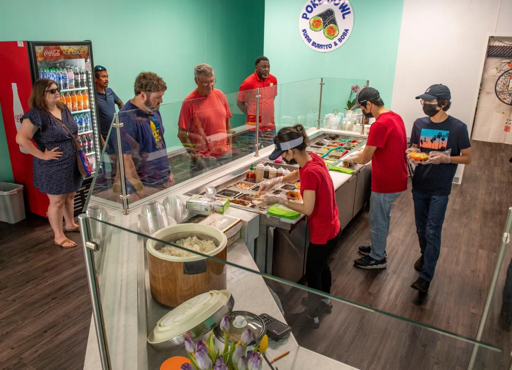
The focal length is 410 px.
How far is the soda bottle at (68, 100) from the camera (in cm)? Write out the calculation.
Edge pixels: (68, 91), (70, 111)
Actual span ≈ 24.6 cm
Apparent span = √((70 - 68)² + (111 - 91)²) = 20 px
Distance = focal length × actual span / apparent span = 410 × 24.6 / 20 = 504.3 cm
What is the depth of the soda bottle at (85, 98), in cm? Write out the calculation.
Edge pixels: (85, 90), (86, 109)
Actual span ≈ 24.9 cm
Apparent span = √((86 - 85)² + (109 - 90)²) = 19 px
Distance = focal length × actual span / apparent span = 410 × 24.9 / 19 = 537.3 cm
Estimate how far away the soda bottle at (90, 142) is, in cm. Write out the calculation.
Edge pixels: (89, 132), (89, 152)
Actual span ≈ 26.7 cm
Apparent span = 152 - 132 = 20 px
Distance = focal length × actual span / apparent span = 410 × 26.7 / 20 = 547.4 cm
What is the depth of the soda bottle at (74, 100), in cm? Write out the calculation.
Edge pixels: (73, 91), (74, 111)
Actual span ≈ 25.0 cm
Apparent span = √((74 - 73)² + (111 - 91)²) = 20 px
Distance = focal length × actual span / apparent span = 410 × 25.0 / 20 = 512.5 cm
